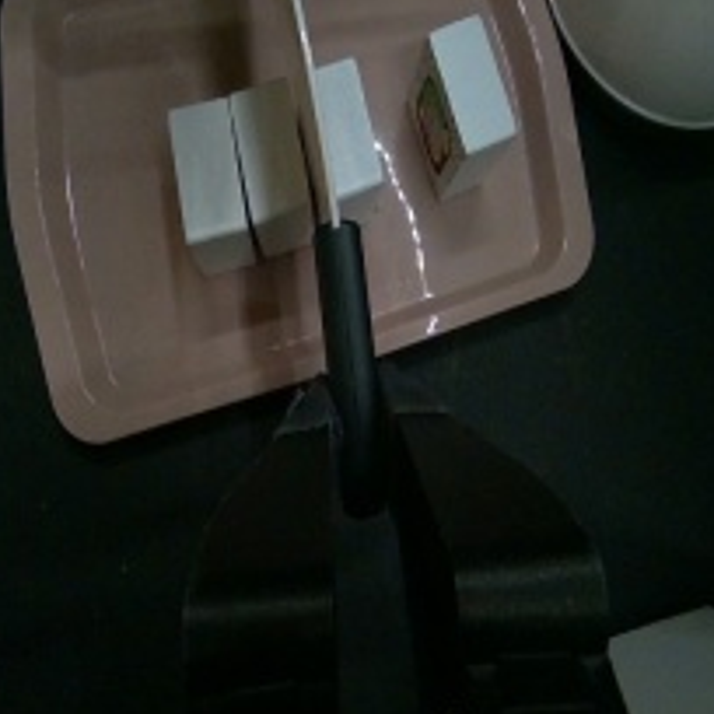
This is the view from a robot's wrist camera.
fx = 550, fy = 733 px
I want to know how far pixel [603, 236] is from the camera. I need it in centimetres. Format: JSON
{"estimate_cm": 24.6}

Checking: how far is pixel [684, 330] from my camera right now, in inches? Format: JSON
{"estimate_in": 9.6}

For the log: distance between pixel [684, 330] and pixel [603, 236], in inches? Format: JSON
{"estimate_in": 1.8}

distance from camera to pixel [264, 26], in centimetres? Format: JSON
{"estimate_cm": 24.3}

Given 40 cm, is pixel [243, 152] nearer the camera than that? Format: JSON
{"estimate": true}

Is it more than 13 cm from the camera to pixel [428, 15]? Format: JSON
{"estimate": true}

